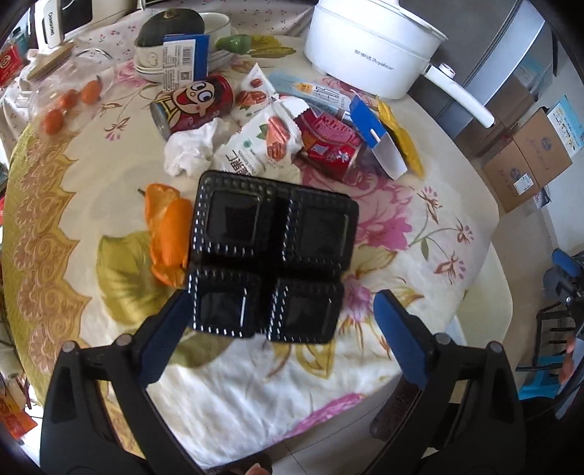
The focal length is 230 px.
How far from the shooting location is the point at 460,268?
0.212m

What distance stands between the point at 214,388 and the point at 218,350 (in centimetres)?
3.3

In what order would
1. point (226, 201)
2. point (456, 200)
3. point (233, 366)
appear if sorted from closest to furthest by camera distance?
point (226, 201) → point (233, 366) → point (456, 200)

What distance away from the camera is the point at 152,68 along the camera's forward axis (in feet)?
0.682

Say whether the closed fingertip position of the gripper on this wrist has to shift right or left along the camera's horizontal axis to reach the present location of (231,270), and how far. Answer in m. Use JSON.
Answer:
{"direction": "left", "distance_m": 0.030}

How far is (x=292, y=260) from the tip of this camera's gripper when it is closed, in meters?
0.018

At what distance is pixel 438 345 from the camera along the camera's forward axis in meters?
0.060

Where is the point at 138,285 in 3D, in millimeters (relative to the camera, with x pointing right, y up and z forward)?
(-118, -45, 153)

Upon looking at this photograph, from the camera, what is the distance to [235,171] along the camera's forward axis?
0.194 meters

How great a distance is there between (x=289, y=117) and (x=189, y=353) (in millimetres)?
216

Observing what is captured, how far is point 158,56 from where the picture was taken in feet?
0.631

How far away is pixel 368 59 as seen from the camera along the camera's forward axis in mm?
242

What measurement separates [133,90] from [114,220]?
226 mm

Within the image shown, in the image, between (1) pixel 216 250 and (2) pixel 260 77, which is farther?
(2) pixel 260 77

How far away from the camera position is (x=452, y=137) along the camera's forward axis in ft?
1.348

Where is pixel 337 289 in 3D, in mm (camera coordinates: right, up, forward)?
(35, -38, 137)

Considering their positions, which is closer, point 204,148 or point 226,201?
point 226,201

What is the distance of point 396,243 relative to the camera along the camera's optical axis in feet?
0.683

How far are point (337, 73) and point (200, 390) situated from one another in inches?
17.07

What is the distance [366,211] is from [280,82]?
6.95 inches

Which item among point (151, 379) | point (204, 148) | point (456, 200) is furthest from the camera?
point (456, 200)

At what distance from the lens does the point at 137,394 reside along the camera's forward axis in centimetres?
4.1

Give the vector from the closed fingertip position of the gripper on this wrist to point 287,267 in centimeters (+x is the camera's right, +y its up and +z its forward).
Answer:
(0.4, 1.2, 0.4)

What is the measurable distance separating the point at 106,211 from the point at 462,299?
40.3cm

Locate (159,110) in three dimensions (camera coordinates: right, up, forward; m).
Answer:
(-0.119, 0.115, 0.172)

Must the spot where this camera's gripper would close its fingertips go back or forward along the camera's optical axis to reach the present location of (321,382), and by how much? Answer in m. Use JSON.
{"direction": "forward", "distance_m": 0.021}
